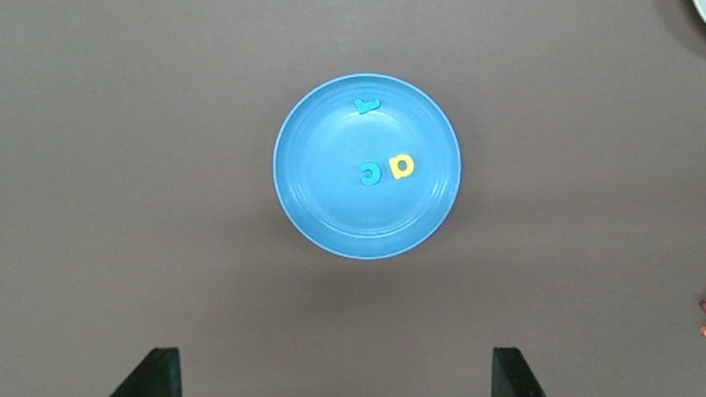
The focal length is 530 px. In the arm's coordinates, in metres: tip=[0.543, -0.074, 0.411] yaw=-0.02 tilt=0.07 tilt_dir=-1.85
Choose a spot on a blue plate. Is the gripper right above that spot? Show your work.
Blue plate: at (365, 152)
Spot straight below the gripper: (369, 156)
Offset right in the image ≈ -0.004 m
Offset up in the image ≈ 0.005 m
Image right, in the arm's axes = (cos(yaw), sin(yaw)) = (cos(-0.02), sin(-0.02)) = (1.000, -0.020)
Image up, in the arm's axes = (-sin(yaw), cos(yaw)) = (0.020, 1.000)
Move = offset right × image right + offset up × image up = -0.004 × (1.000, -0.020) + 0.005 × (0.020, 1.000) = (-0.004, 0.005) m
New position = tip + move = (0.543, -0.074) + (-0.004, 0.005) = (0.539, -0.069) m
Length of the move = √((-0.004)² + 0.005²) = 0.006 m
Lined up (within 0.02 m)? 0.006 < 0.02, so yes
